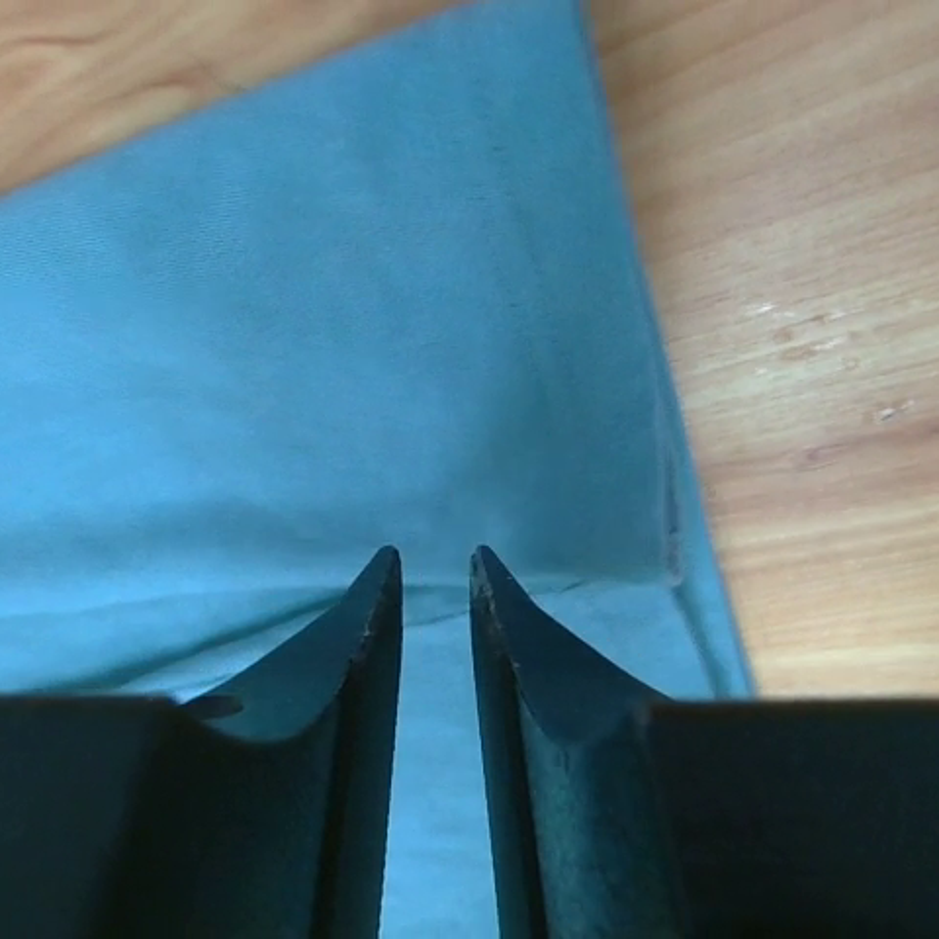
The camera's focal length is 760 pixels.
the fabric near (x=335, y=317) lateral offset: Left: 2 centimeters.
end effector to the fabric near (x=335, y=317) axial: 4 centimeters.
